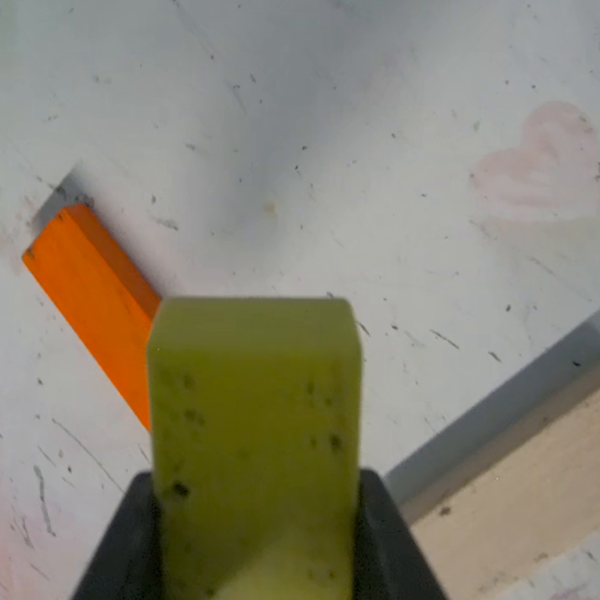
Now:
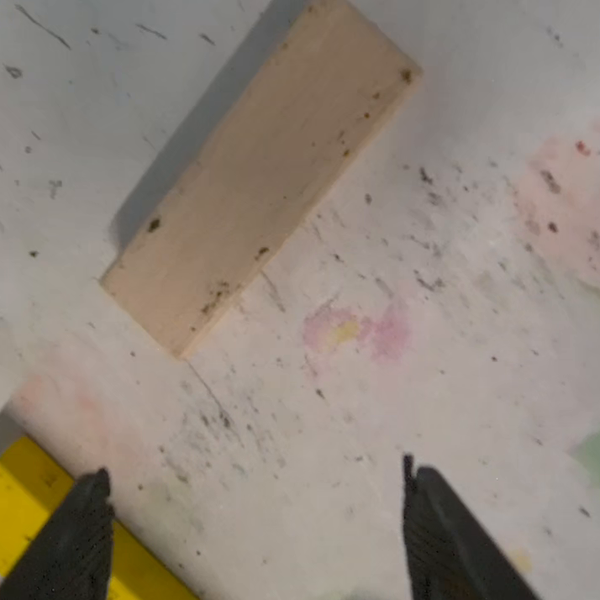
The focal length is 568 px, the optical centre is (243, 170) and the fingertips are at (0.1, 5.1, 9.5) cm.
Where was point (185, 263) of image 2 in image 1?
[470, 548]
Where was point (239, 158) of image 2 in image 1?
[530, 479]
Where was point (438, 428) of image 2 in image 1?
out of view
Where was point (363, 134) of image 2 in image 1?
out of view
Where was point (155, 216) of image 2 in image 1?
[446, 505]
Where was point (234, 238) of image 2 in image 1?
[517, 540]
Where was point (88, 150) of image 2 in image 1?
[372, 418]
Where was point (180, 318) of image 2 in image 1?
[457, 590]
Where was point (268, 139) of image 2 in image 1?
[560, 470]
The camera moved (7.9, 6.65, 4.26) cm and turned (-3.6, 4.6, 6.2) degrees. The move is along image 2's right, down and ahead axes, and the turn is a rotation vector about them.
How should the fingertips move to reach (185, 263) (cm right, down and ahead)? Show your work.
Same point in image 1: (470, 548)
Lens distortion: small
Corrected for the turn = (470, 548) rotated by (3.6, -4.6, -6.2) degrees = (446, 466)
Disparity in x = 446 - 185 = 261 px
Pixels from centre = 446 - 243 = 203 px
Depth = (focal length × move right - pixels from centre × move ahead) / disparity = (568 × 7.9 - 203 × 4.26) / 261 = (4487.2 - 864.78) / 261 = 3622.42 / 261 = 13.9 cm
Right of the camera ≈ -1.4 cm
Down from the camera ≈ 2.1 cm
From the fingertips = (right, down, depth) - fingertips = (-1.4, 2.1, 13.9) - (0.1, 5.1, 9.5) = (-1.5, -3.0, 4.4) cm
Between the fingers? no
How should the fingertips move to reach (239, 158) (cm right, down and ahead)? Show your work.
Same point in image 1: (530, 479)
Lens distortion: small
Corrected for the turn = (530, 479) rotated by (3.6, -4.6, -6.2) degrees = (495, 396)
Disparity in x = 495 - 239 = 256 px
Pixels from centre = 495 - 243 = 252 px
Depth = (focal length × move right - pixels from centre × move ahead) / disparity = (568 × 7.9 - 252 × 4.26) / 256 = (4487.2 - 1073.52) / 256 = 3413.68 / 256 = 13.3 cm
Right of the camera = (x - centre x) × depth / focal length = (239 - 243) × 13.3 / 568 = -0.1 cm
Down from the camera = (y - centre y) × depth / focal length = (158 - 170) × 13.3 / 568 = -0.3 cm
From the fingertips = (right, down, depth) - fingertips = (-0.1, -0.3, 13.3) - (0.1, 5.1, 9.5) = (-0.2, -5.4, 3.8) cm
Between the fingers? no
